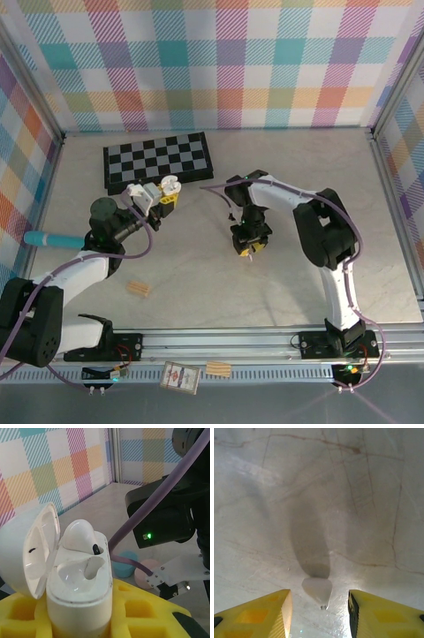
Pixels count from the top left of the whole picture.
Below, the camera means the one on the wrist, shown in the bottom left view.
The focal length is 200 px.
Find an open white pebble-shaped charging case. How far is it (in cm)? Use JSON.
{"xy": [78, 592], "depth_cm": 5.5}
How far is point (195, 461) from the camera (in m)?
0.18
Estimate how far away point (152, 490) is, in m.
0.22
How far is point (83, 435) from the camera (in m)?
0.72
